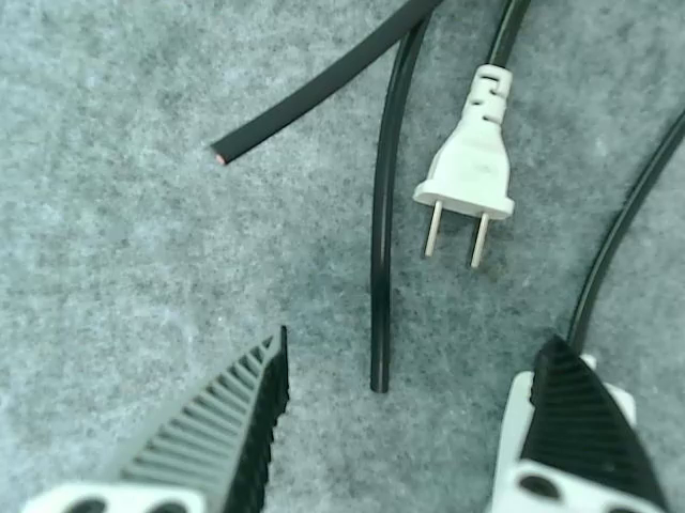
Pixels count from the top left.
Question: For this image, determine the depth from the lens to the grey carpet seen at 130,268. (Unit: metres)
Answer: 0.133 m

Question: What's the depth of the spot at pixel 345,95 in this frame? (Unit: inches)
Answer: 5.1 in

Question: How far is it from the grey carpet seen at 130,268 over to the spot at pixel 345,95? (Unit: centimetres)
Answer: 7.5 cm

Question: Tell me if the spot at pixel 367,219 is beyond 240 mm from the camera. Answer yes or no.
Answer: No

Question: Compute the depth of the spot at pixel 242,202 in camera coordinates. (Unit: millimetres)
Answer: 133 mm

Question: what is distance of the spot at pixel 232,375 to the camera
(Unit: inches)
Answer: 4.1 in

